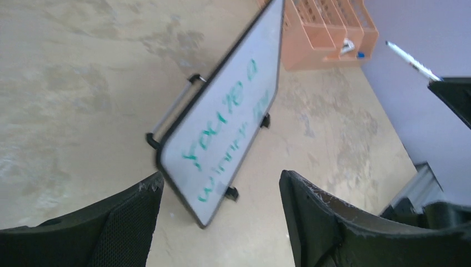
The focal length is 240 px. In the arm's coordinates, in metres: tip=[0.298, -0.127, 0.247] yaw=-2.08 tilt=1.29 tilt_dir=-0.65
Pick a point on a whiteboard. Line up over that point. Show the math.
Whiteboard: pixel (206, 140)
Where the gripper would land: (182, 200)
Gap right in the image ≈ 0.014 m
Gap up in the image ≈ 0.059 m
Image right, in the arm's axes = (cos(yaw), sin(yaw)) = (cos(-2.08), sin(-2.08)) = (-0.487, -0.873)
Image up, in the arm's axes = (-sin(yaw), cos(yaw)) = (0.873, -0.487)
Move = gap right · image right + gap up · image up = 0.014 · (-0.487, -0.873) + 0.059 · (0.873, -0.487) = (0.045, -0.041) m
Goal = tip + move = (0.298, -0.127) + (0.045, -0.041) = (0.343, -0.168) m
Length of the move = √(0.045² + (-0.041)²) = 0.061 m
Lined up before the move (within 0.02 m)? 0.061 ≥ 0.02, so no
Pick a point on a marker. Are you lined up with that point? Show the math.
Marker: pixel (412, 62)
Where the gripper would land: (182, 200)
Gap right in the image ≈ 0.255 m
Gap up in the image ≈ 0.178 m
Image right, in the arm's axes = (cos(yaw), sin(yaw)) = (cos(-2.08), sin(-2.08)) = (-0.487, -0.873)
Image up, in the arm's axes = (-sin(yaw), cos(yaw)) = (0.873, -0.487)
Move = gap right · image right + gap up · image up = 0.255 · (-0.487, -0.873) + 0.178 · (0.873, -0.487) = (0.031, -0.309) m
Goal = tip + move = (0.298, -0.127) + (0.031, -0.309) = (0.329, -0.436) m
Length of the move = √(0.031² + (-0.309)²) = 0.311 m
Lined up (within 0.02 m)? 0.311 ≥ 0.02, so no
